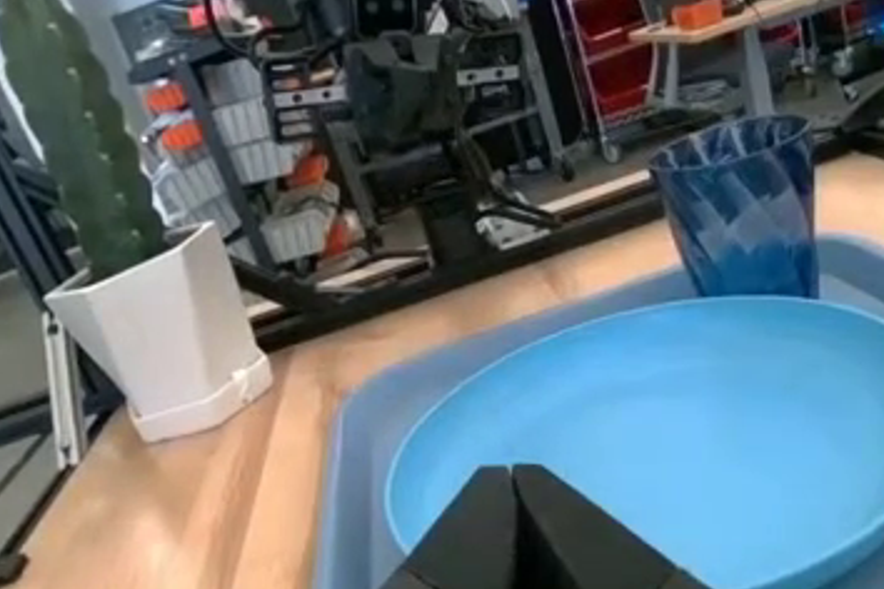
Which side edge of the image, left or right, would the plate located at (x=740, y=418) reach first if pushed sideways along the shortest route out?
Right
Sweeping your eyes across from the right edge, would the translucent dark-blue plastic cup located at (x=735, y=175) be seen after or before the midpoint?
Before
